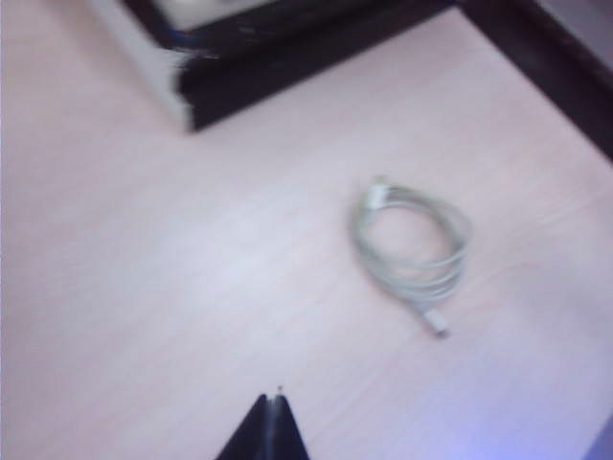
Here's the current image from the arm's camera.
how far left-right is the coil at (414,247) relative to the hand
(Unit: cm) -> 7.6 centimeters to the right, approximately.
